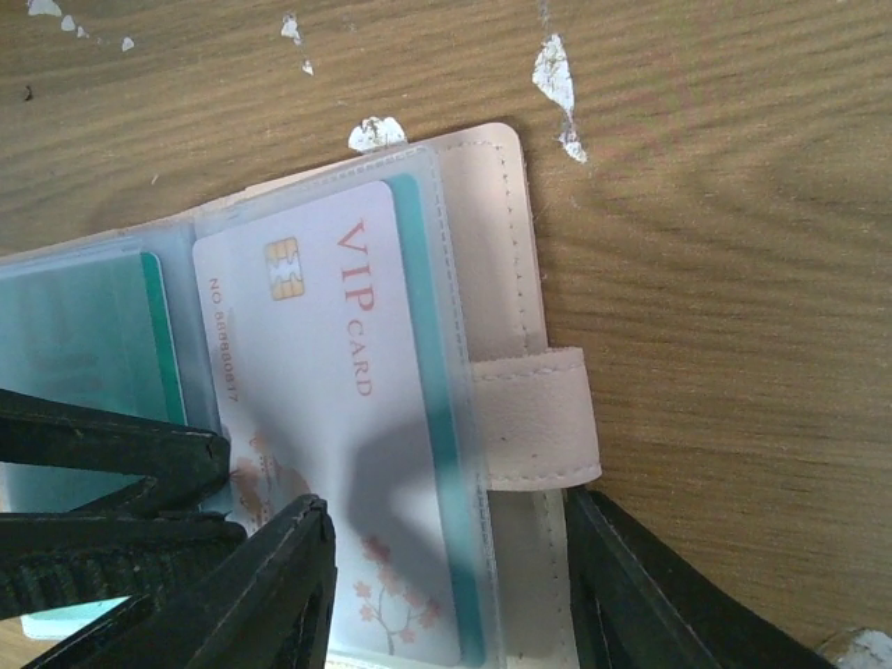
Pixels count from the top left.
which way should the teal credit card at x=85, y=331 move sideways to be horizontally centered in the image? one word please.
right

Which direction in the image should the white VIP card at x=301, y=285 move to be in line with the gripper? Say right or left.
right

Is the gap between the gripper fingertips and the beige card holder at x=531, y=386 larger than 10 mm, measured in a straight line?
yes

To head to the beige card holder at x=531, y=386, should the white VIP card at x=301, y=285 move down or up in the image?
down

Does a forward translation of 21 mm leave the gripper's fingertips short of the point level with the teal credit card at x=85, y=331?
yes

